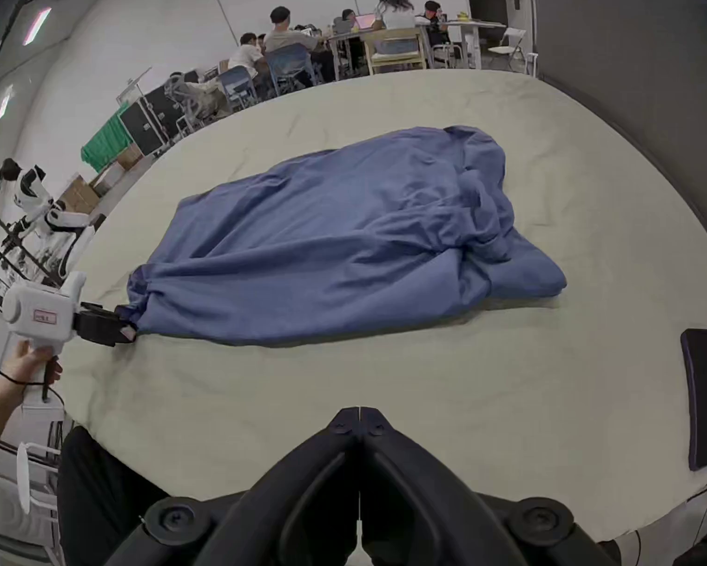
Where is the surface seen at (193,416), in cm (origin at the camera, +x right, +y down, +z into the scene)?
(-18.0, 14.5, 23.5)

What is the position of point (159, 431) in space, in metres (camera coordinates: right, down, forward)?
(-0.239, 0.175, 0.231)

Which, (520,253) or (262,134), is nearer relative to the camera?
(520,253)

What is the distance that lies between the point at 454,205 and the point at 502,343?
177mm

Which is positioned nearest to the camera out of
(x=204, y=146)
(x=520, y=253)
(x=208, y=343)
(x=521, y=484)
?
(x=521, y=484)

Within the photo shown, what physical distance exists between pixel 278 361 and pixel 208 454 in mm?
128

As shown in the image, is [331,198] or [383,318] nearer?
[383,318]

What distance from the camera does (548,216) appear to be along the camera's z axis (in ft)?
0.924

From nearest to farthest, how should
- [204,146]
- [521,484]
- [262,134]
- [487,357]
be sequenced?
[521,484]
[487,357]
[262,134]
[204,146]

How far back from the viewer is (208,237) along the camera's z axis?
1.352 feet

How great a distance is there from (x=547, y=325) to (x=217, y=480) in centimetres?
35.7

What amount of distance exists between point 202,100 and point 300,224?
13.330ft

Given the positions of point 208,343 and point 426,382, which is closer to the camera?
point 426,382

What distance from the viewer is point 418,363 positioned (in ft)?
0.723

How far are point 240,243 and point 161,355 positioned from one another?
20.2cm

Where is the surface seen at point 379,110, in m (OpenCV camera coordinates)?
(0.065, -0.459, 0.610)

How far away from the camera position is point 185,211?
52.6 centimetres

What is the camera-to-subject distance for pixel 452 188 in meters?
0.330

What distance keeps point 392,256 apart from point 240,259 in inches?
8.09

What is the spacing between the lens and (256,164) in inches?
22.22

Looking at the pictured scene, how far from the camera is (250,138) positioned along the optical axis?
728 mm

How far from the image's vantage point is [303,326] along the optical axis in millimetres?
267

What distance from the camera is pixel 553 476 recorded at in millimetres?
131
